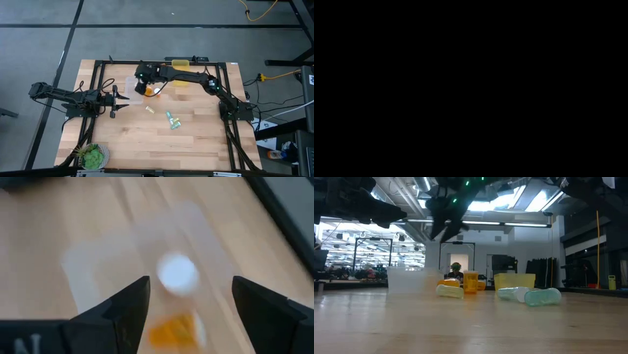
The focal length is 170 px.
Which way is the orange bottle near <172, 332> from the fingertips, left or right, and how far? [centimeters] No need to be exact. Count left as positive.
+1
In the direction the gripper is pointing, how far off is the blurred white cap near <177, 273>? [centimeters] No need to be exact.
9
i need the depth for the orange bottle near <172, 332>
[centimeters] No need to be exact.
24
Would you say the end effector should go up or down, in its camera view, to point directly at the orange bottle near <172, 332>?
down
